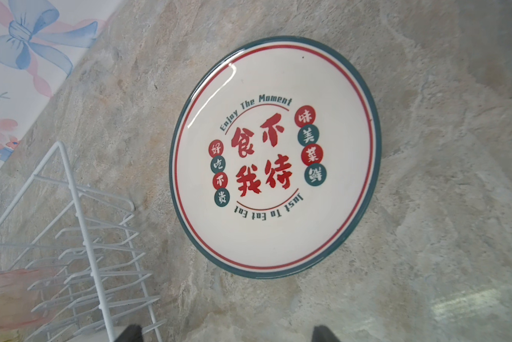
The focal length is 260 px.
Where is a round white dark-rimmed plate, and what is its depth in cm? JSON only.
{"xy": [275, 155], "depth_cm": 23.7}
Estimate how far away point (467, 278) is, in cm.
17.3
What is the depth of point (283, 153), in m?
0.232
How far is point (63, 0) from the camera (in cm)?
39.7
